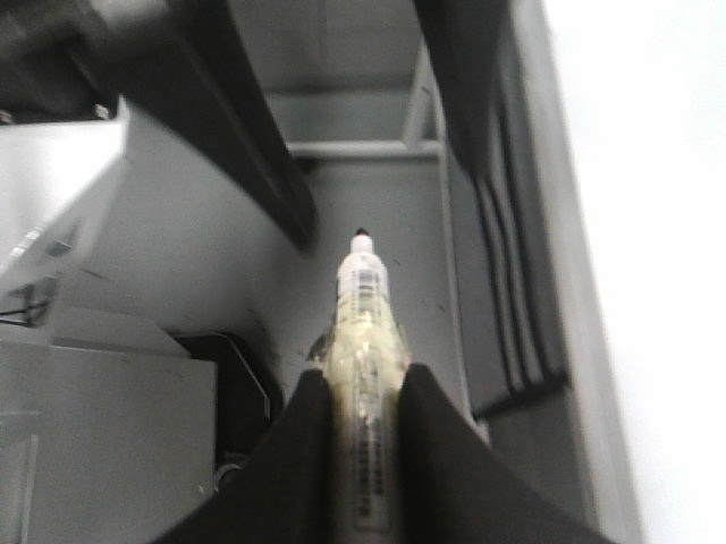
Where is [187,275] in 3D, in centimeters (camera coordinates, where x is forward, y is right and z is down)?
(115.0, -37.2, 3.2)

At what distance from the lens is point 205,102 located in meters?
0.12

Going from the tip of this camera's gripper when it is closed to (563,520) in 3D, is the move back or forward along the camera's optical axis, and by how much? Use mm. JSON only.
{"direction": "back", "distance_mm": 52}

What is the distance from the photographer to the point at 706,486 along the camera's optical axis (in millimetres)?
218

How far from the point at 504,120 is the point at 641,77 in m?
0.15

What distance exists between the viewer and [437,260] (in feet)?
3.81

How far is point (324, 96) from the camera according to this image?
1300mm

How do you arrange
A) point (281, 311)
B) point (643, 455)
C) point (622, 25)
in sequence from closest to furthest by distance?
point (643, 455) → point (622, 25) → point (281, 311)

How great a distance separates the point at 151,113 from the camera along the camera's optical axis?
13.6cm

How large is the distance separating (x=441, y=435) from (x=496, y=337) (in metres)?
0.43

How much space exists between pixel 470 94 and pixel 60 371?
0.58m

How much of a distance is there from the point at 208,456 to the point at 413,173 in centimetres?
71.1

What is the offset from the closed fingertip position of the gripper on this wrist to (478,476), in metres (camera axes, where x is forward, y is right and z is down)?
(-0.042, 0.014, -0.003)

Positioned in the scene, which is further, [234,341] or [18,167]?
[234,341]

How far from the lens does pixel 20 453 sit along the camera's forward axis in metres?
0.51

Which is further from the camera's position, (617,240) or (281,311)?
(281,311)

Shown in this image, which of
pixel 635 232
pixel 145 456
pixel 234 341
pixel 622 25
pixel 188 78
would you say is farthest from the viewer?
pixel 234 341

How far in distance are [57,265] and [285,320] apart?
66.6 centimetres

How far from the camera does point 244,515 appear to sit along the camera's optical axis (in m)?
0.07

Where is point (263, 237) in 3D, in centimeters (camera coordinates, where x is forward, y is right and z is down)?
(118.4, -22.2, -4.9)

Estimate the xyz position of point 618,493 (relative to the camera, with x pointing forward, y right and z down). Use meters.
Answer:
(0.241, 0.108, 0.100)

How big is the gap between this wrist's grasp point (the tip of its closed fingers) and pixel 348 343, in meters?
0.01

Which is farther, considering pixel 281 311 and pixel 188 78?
pixel 281 311

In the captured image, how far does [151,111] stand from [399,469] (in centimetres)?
10.0

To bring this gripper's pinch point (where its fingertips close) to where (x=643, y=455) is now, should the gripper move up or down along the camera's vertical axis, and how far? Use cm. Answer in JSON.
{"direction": "down", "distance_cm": 5.1}

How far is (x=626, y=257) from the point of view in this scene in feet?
0.86

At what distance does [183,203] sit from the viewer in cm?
121.2
